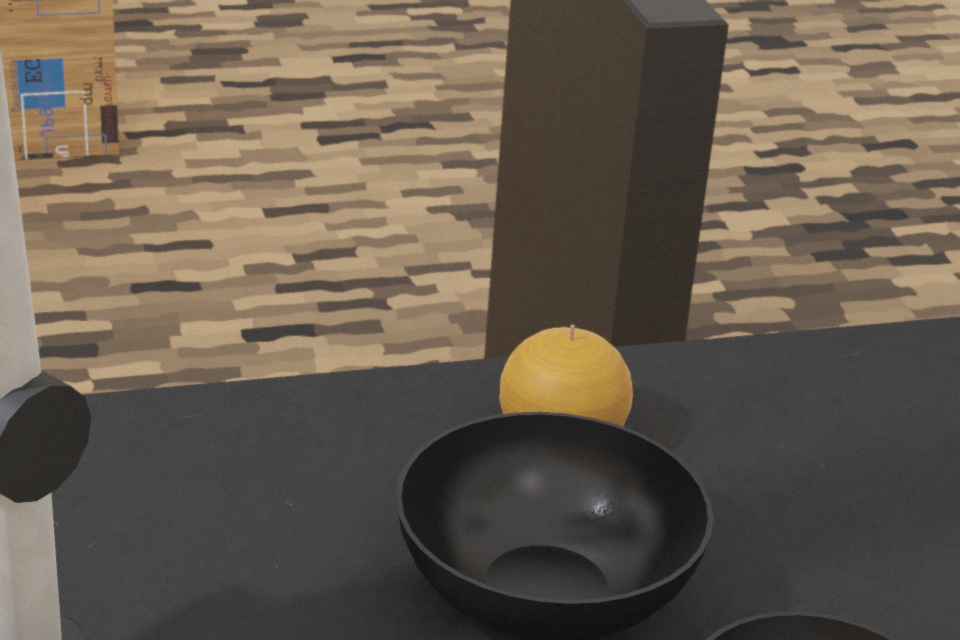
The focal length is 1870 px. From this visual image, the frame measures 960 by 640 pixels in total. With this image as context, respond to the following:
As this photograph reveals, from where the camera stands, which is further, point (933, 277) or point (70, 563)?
point (933, 277)

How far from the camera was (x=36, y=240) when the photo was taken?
111.34 inches

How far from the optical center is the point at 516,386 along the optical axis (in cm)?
114.7

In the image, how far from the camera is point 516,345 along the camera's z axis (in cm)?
239.2

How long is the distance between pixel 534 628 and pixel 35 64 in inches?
86.46

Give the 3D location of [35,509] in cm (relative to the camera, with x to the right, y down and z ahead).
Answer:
(-20.9, 8.9, 88.1)

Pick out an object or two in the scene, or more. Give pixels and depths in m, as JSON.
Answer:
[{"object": "bowl", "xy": [553, 523], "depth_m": 1.106}]

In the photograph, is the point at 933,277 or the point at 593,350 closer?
the point at 593,350

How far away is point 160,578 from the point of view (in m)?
1.05

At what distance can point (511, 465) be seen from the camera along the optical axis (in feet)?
3.64

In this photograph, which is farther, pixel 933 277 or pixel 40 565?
pixel 933 277

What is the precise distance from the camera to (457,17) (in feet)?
12.11

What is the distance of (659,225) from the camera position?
6.423 feet

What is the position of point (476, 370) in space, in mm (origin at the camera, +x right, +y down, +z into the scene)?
(-2, 34, 1260)

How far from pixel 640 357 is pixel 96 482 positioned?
384 millimetres

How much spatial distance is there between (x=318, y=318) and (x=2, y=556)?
5.917ft

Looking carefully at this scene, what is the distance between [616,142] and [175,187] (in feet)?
4.03

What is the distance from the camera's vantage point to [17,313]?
0.82 meters
